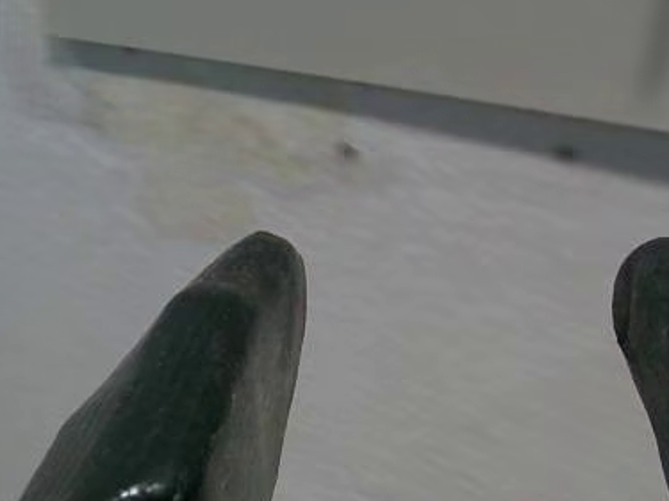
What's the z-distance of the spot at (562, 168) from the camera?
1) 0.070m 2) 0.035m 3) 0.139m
3

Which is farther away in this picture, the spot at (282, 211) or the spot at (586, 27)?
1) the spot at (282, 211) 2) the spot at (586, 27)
1

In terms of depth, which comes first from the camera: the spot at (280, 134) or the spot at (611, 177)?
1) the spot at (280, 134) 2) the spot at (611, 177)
2

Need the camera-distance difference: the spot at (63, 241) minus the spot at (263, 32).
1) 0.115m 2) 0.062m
2

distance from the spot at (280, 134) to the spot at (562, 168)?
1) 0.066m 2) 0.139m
1

